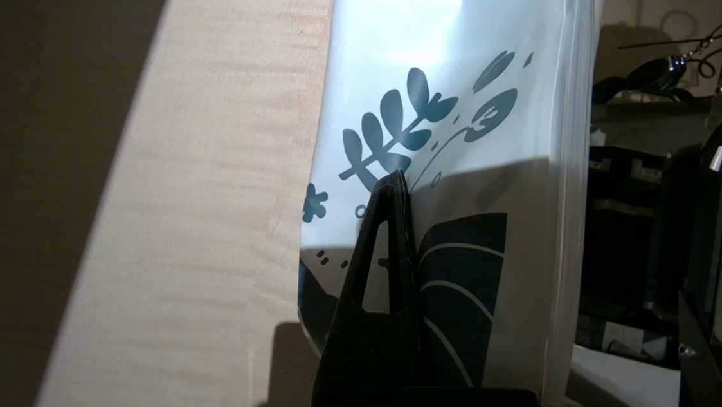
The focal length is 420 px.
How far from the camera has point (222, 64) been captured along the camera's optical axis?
194 millimetres

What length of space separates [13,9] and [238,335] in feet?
0.638

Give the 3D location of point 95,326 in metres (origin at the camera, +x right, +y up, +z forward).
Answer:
(-0.115, -0.053, 0.183)

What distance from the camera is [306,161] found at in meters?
0.184

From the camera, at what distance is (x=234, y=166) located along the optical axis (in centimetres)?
18.7

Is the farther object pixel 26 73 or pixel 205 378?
pixel 26 73

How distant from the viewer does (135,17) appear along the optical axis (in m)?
0.201

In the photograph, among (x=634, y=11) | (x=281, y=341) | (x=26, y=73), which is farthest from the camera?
(x=634, y=11)

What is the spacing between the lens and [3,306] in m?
0.188

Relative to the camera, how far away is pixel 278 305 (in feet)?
0.579

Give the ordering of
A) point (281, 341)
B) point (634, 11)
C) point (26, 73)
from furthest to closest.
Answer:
point (634, 11), point (26, 73), point (281, 341)

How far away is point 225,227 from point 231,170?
0.025 meters

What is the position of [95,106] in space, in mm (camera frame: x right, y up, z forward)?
(-124, 45, 197)

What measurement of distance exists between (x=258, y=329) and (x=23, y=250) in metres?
0.115

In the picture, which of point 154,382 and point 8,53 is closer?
point 154,382

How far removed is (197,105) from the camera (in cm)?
19.2

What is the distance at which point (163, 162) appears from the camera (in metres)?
0.190

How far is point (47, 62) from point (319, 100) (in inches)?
5.30

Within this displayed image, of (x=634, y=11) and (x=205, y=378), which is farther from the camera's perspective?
(x=634, y=11)

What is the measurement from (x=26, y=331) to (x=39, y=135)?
0.292 ft

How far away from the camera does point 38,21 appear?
206mm

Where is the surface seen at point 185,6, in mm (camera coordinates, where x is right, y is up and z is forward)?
(-83, 94, 200)

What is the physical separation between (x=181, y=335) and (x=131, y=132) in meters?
0.094
